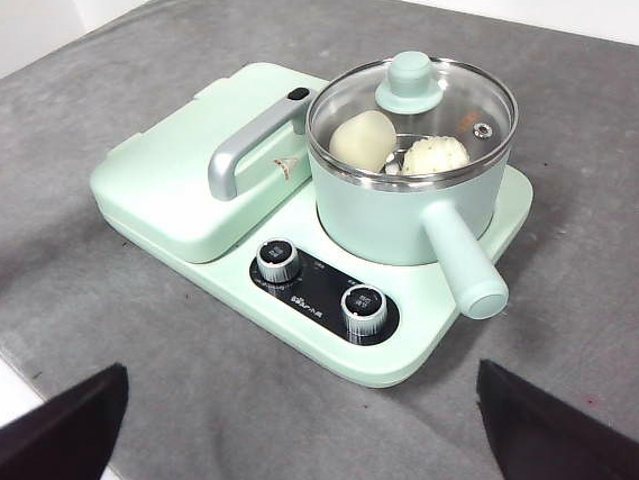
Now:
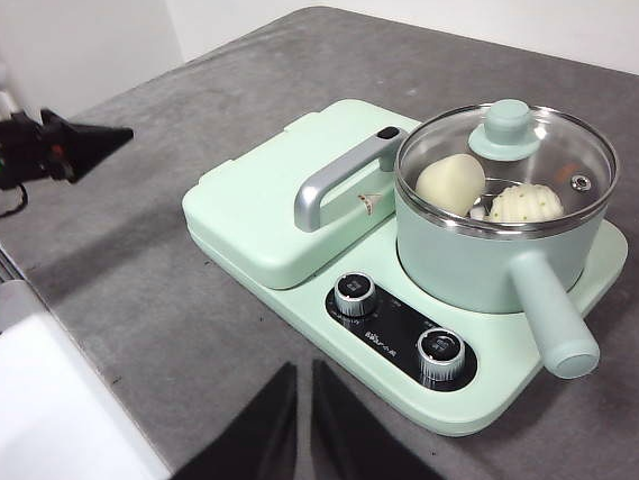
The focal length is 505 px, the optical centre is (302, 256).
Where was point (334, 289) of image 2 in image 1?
[256, 257]
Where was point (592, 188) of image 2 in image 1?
[493, 134]
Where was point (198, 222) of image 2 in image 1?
[109, 201]
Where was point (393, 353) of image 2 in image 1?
[319, 314]
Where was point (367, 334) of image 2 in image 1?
[293, 298]
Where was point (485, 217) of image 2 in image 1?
[399, 172]
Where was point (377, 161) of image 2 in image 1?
[290, 123]
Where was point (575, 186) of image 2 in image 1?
[477, 133]
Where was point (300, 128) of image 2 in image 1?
[210, 95]
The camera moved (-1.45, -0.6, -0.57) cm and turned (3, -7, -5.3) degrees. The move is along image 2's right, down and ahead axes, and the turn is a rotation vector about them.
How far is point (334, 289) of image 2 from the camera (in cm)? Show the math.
Same point in image 1: (256, 257)
Lens distortion: small
Without the rotation = (256, 257) rotated by (-3, 7, 5.3) degrees = (317, 282)
Parallax in x = 317 - 334 = -17 px
Pixels from centre = 317 - 302 = 15 px
Depth = (focal length * move right - pixels from centre * move ahead) / parallax = (505 * (-1.45) - 15 * (-0.57)) / (-17) = (-732.25 - (-8.55)) / (-17) = -723.7 / (-17) = 42.6 cm
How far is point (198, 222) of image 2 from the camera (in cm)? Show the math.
Same point in image 1: (109, 201)
Lens distortion: small
Without the rotation = (109, 201) rotated by (-3, 7, 5.3) degrees = (182, 215)
Parallax in x = 182 - 198 = -16 px
Pixels from centre = 182 - 302 = -120 px
Depth = (focal length * move right - pixels from centre * move ahead) / parallax = (505 * (-1.45) - (-120) * (-0.57)) / (-16) = (-732.25 - 68.4) / (-16) = -800.65 / (-16) = 50.0 cm
